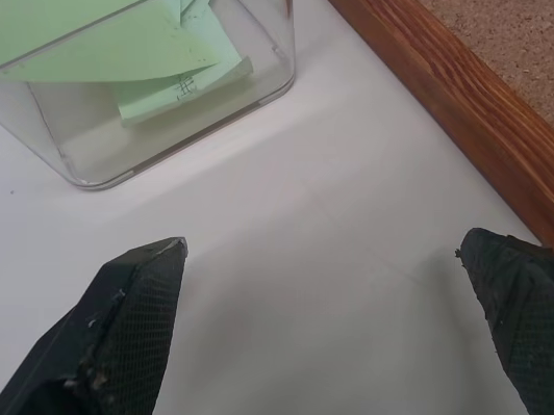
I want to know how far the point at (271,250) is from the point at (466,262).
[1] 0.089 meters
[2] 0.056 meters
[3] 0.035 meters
[2]
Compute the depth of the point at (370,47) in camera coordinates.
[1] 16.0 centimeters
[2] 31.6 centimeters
[1]
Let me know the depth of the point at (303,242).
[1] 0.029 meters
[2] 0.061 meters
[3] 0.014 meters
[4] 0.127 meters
[4]
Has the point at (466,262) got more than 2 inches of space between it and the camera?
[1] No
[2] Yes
[2]
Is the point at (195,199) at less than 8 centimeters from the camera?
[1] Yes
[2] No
[2]
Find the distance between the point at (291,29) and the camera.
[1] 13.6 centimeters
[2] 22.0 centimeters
[1]
